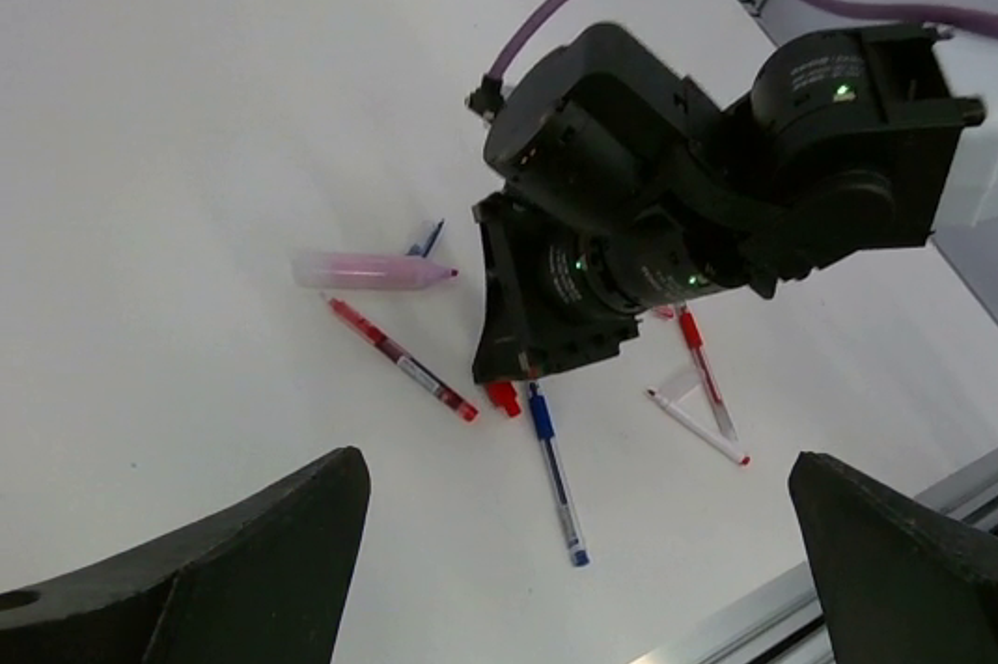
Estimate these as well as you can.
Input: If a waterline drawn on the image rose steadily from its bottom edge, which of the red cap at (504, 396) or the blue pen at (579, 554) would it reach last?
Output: the red cap
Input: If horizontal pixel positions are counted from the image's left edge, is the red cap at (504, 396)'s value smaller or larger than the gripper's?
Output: smaller
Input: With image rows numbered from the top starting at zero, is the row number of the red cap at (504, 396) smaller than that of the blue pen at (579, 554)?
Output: yes
